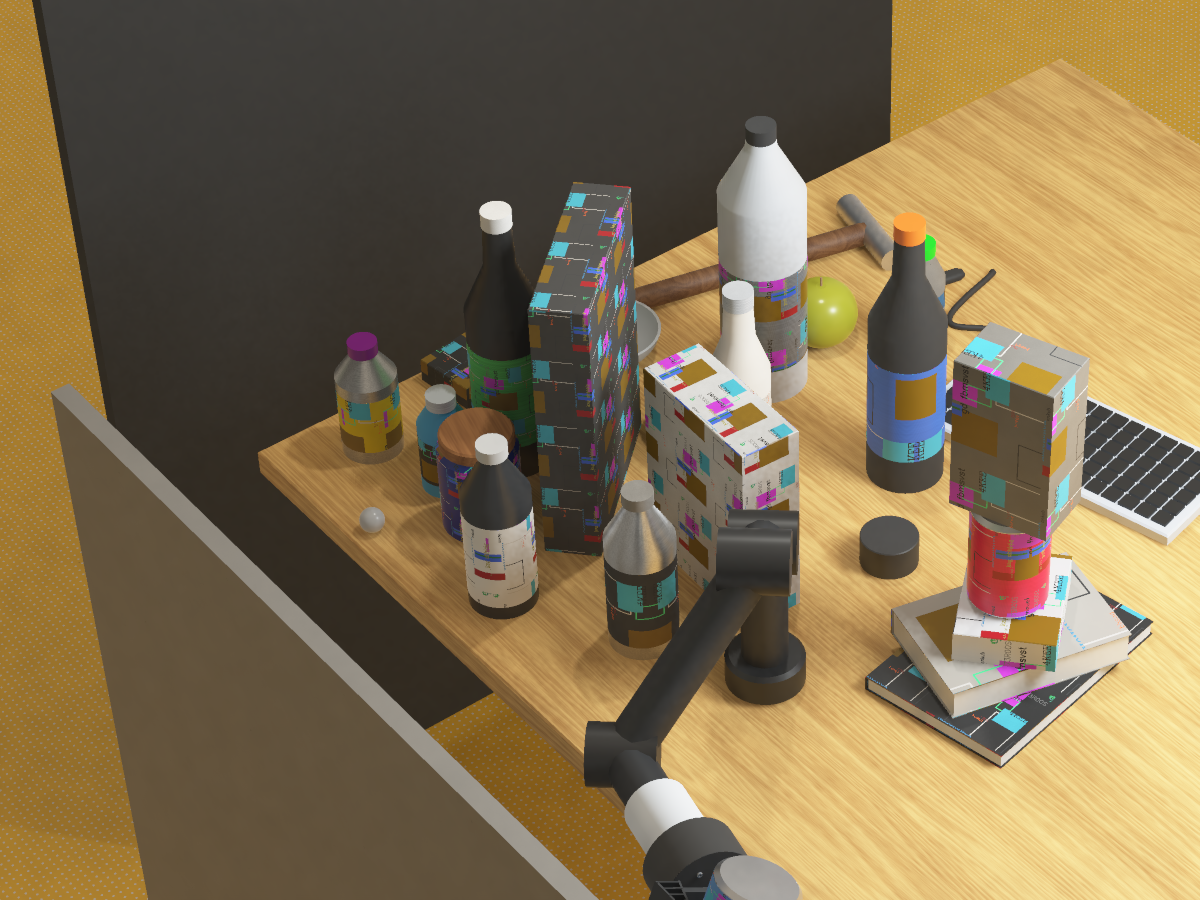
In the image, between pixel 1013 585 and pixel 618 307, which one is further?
pixel 618 307

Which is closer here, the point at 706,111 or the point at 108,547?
the point at 108,547

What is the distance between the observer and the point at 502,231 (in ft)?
10.42

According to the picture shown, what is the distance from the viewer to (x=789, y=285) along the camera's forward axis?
3.33 meters

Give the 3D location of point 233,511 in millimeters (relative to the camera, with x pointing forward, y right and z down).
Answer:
(3861, -418, 70)

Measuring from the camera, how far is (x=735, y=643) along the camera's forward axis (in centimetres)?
310.0

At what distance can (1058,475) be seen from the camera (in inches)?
115.13

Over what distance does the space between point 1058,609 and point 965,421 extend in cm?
22.9

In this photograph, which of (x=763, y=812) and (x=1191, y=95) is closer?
(x=763, y=812)

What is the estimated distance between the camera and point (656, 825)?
2.79 metres

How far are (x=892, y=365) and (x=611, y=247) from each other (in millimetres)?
293

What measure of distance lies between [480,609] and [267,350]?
2.228ft

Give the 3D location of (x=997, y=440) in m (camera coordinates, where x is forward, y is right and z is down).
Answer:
(2.918, 0.343, -0.008)

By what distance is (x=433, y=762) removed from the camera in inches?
110.33

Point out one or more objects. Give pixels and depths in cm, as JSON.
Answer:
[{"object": "ball", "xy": [372, 519], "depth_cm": 327.4}]

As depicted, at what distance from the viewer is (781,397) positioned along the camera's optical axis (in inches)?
134.37

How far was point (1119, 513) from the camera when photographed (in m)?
3.25

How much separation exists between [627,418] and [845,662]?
1.169 ft
